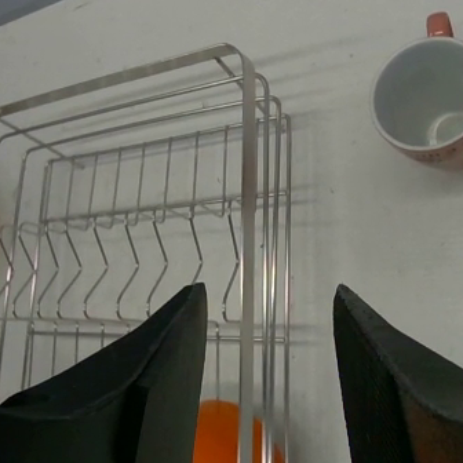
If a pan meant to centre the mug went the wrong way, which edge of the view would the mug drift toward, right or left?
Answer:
Right.
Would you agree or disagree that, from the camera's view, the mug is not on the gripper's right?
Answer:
Disagree.
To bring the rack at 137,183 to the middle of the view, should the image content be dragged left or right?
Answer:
Right.
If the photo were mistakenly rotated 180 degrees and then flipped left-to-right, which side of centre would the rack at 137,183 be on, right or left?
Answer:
Left.
